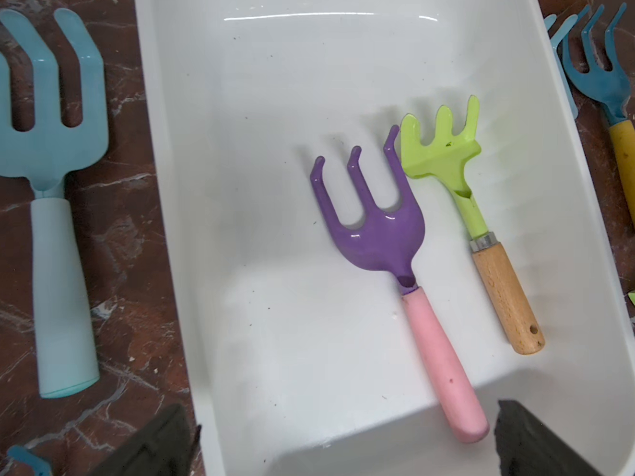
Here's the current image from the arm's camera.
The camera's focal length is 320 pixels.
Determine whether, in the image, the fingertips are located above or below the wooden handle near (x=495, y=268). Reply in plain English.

In the image, the fingertips are below the wooden handle near (x=495, y=268).

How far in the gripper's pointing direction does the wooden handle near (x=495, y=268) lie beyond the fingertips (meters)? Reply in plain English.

Looking down the gripper's axis, the fingertips are behind the wooden handle near (x=495, y=268) by 0.142 meters.

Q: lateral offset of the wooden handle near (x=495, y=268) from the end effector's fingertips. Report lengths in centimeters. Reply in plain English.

The lateral shift required before the jaws line up with the wooden handle near (x=495, y=268) is 11.5 centimeters to the right.

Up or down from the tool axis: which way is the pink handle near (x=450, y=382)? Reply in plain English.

In gripper coordinates, the vertical direction toward the pink handle near (x=450, y=382) is down.

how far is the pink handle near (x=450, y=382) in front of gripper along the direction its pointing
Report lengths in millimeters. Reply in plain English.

The gripper's remaining advance to be level with the pink handle near (x=450, y=382) is 89 millimeters.

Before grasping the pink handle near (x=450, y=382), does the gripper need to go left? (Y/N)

N

